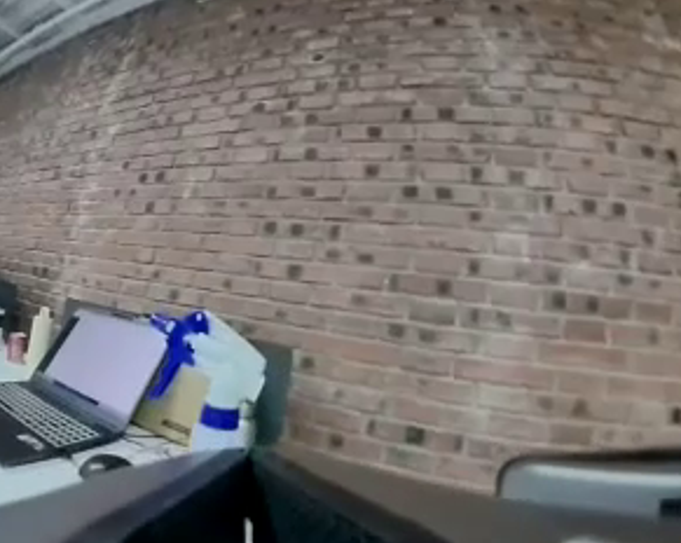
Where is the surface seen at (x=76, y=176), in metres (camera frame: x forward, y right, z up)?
(1.112, -1.022, 0.393)

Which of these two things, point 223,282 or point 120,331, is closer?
point 120,331

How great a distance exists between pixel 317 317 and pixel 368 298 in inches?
5.17

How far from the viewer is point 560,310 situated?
79.8 centimetres

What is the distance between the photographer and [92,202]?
3.495 feet

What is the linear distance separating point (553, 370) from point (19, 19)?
3160mm

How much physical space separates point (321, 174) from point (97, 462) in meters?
0.831

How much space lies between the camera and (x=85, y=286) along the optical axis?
3.267 ft

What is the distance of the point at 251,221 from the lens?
0.947 metres

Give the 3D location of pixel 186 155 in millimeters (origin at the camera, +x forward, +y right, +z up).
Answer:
(1032, -482, 383)

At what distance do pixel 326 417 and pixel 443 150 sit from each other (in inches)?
28.22

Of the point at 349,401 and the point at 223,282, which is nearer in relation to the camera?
the point at 349,401

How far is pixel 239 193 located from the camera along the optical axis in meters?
0.972

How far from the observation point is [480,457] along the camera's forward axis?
75.3cm

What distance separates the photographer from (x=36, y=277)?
105.1cm

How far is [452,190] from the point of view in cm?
88.4

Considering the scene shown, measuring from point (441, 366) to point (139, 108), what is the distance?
131.6 cm

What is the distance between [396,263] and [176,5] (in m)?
1.445

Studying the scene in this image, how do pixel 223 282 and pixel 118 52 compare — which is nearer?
pixel 223 282

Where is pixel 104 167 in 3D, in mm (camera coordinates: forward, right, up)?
(1091, -861, 405)

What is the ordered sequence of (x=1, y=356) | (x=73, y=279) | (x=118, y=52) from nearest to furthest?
1. (x=1, y=356)
2. (x=73, y=279)
3. (x=118, y=52)

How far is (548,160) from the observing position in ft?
2.836

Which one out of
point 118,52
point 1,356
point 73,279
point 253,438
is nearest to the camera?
point 253,438
